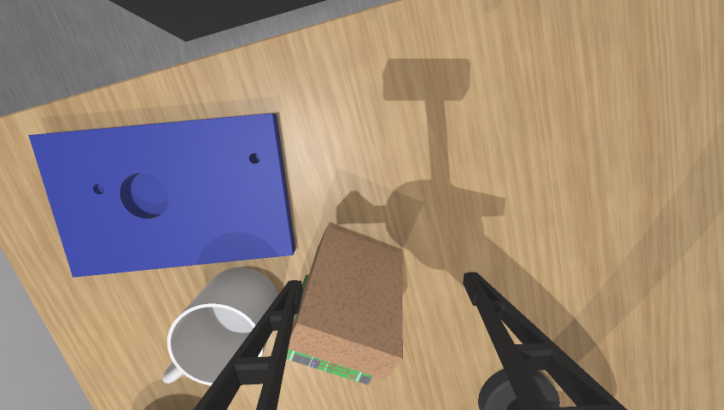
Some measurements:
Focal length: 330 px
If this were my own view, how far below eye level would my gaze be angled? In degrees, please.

77

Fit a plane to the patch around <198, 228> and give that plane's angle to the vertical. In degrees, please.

90

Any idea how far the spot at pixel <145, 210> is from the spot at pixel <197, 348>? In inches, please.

6

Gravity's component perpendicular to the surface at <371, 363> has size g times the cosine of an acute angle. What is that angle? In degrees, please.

22

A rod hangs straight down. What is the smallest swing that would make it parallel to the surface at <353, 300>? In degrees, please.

22

